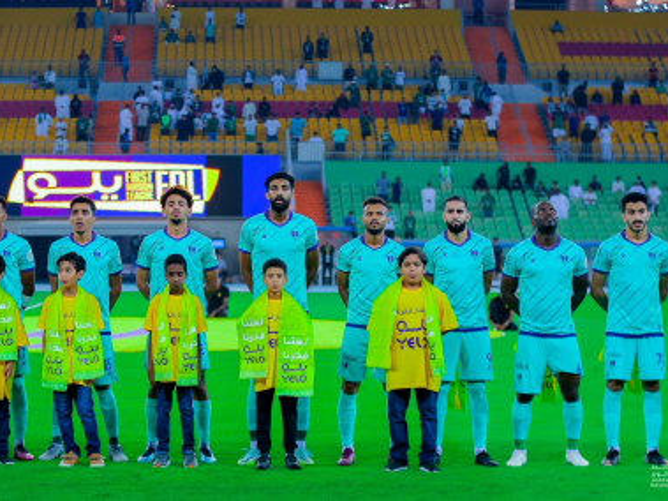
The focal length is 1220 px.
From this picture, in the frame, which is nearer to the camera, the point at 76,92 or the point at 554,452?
the point at 554,452

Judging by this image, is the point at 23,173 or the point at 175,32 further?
the point at 175,32

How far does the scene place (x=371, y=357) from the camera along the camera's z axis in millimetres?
9504

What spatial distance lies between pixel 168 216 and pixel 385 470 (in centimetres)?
268

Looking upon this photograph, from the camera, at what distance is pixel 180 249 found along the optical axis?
10027mm

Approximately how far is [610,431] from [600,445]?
1069 millimetres

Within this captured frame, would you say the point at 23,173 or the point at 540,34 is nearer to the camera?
the point at 23,173

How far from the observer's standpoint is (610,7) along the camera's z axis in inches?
2298

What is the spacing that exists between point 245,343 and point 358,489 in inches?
63.2

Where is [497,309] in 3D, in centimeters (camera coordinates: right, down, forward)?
(283, 102, 2136)

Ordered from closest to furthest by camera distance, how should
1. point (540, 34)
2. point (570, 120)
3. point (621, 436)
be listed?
point (621, 436)
point (570, 120)
point (540, 34)

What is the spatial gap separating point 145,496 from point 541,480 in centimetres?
287

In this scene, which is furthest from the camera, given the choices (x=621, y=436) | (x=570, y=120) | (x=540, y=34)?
(x=540, y=34)

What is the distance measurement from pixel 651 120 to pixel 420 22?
11.4 m

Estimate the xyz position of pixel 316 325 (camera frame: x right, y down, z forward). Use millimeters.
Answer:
(-333, 1410, 23044)

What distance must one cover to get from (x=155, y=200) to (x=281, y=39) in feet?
52.1

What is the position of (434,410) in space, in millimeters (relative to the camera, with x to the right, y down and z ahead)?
(772, 1228, 9474)

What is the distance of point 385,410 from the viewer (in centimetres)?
1315

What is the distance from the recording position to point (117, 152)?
36620mm

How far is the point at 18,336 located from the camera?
959cm

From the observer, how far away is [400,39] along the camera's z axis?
4848 centimetres

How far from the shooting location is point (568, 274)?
990cm

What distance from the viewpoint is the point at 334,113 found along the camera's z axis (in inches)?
1672
